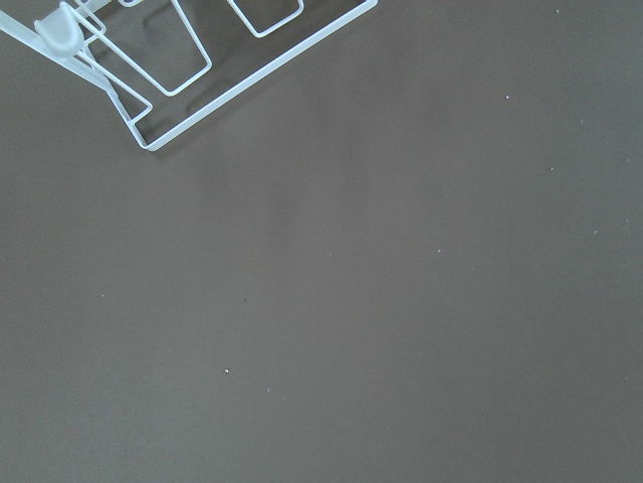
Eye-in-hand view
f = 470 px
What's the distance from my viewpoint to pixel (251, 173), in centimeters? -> Roughly 38.4 cm.
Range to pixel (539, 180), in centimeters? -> Pixel (539, 180) sits about 36.7 cm away.
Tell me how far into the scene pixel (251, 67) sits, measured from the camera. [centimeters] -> I'd estimate 38.1 cm.
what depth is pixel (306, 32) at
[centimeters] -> Roughly 37.7 cm.
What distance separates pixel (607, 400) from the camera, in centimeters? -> Close to 36.5 cm.
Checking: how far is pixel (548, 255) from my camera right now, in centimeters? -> 36.7 cm from the camera.
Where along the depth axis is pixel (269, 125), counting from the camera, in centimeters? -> 38.2 cm from the camera.
